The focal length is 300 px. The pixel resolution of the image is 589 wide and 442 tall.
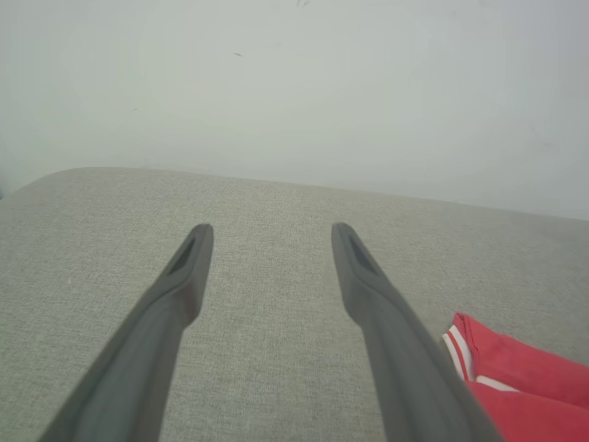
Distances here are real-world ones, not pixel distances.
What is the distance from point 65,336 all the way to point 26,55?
2.142 ft

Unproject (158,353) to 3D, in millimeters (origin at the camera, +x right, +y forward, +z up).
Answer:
(-30, 65, -29)

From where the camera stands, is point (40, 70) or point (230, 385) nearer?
point (230, 385)

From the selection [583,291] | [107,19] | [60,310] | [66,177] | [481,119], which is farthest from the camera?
[481,119]

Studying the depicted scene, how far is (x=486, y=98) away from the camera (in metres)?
0.574

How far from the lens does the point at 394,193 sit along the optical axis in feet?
2.257

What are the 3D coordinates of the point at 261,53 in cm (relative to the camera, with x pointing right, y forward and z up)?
(-6.1, 54.0, 30.8)

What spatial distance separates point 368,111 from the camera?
0.591 metres

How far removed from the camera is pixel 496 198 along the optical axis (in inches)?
27.17

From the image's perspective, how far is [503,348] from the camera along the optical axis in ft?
0.736

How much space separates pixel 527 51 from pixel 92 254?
743mm

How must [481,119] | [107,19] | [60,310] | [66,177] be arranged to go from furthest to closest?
1. [481,119]
2. [107,19]
3. [66,177]
4. [60,310]

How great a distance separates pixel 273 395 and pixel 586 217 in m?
0.877

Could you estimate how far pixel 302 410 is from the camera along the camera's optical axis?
0.194 m

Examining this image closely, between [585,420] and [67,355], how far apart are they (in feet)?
1.071

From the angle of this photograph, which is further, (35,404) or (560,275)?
(560,275)

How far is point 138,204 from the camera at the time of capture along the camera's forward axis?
0.371 m

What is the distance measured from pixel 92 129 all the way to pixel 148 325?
731 millimetres

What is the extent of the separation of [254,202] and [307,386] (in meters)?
0.250

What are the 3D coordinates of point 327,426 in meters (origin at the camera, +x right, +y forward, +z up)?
(0.020, 0.189, -0.128)

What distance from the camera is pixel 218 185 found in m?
0.449

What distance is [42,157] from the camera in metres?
0.673

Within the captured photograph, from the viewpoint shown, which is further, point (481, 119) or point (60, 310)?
point (481, 119)
